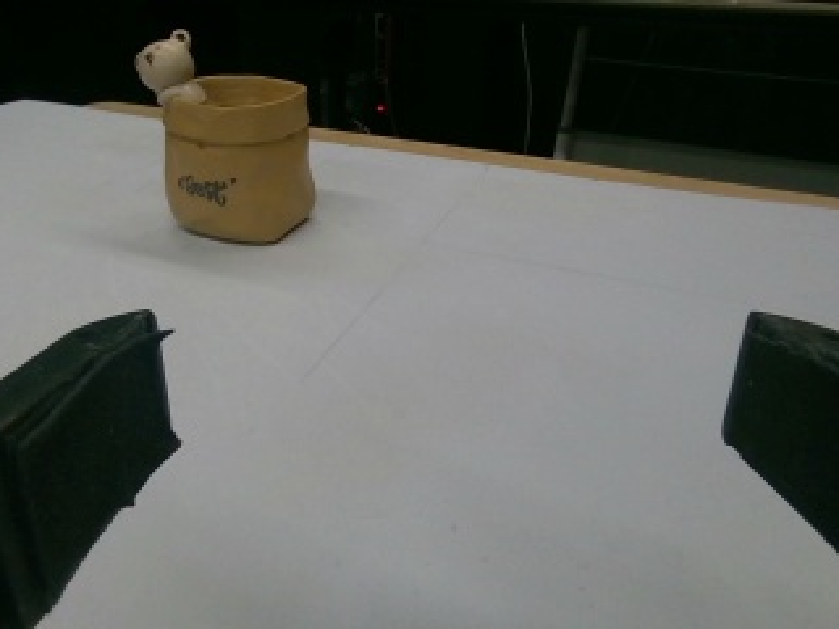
Measure the width of the small tan pot from the image. 7.7 cm.
Work out how far the small tan pot is from the camera's viewpoint. 30.3 cm.
